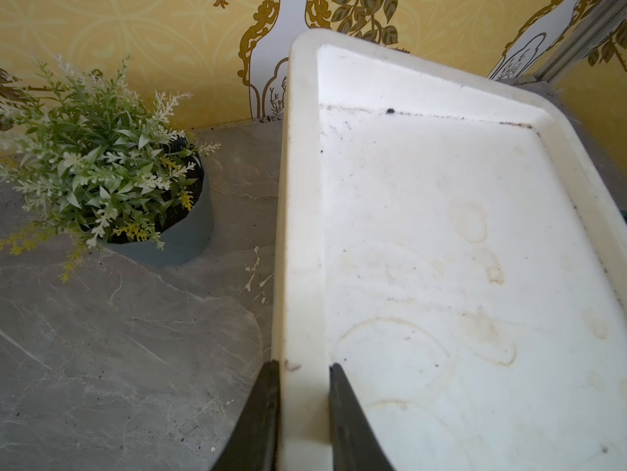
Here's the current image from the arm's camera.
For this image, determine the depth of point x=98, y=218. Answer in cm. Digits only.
20.5

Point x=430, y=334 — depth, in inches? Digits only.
4.8

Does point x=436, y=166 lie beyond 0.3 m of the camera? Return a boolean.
false

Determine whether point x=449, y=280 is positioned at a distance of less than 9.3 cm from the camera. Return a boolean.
false

